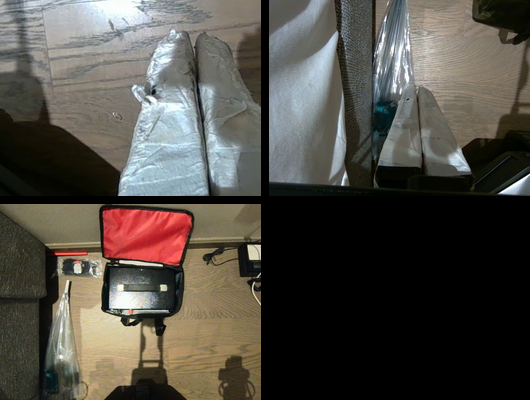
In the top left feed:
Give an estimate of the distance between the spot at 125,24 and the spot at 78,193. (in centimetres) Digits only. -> 27.7
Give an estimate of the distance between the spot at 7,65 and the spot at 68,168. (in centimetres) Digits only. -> 18.5
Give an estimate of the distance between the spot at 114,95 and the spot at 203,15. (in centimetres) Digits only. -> 17.8
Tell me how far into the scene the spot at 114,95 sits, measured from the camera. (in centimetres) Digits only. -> 56.5
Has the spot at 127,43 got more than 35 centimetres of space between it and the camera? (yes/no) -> yes
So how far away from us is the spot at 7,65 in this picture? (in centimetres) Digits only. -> 57.4
